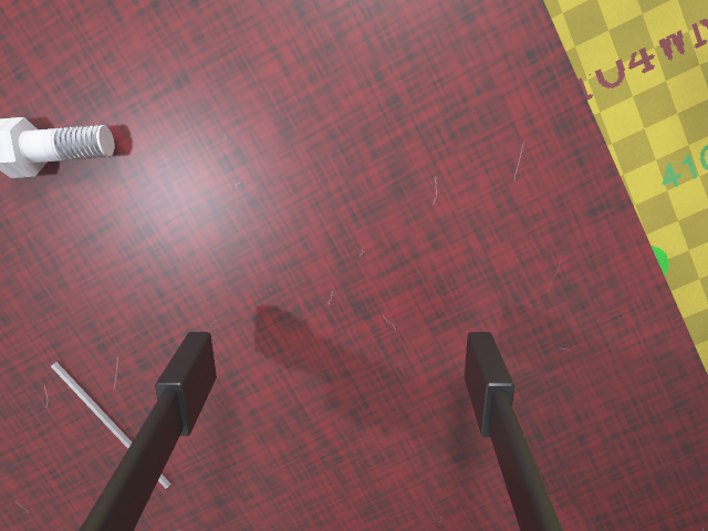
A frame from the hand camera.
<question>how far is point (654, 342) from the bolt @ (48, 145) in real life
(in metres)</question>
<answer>0.245 metres</answer>
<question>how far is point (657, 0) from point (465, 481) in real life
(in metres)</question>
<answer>0.202 metres</answer>
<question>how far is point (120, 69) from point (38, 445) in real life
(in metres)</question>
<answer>0.164 metres</answer>
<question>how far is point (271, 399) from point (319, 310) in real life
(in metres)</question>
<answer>0.045 metres</answer>
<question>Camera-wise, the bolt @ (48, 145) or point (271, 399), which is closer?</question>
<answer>The bolt @ (48, 145)</answer>
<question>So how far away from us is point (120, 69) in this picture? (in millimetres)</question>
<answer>194 millimetres</answer>
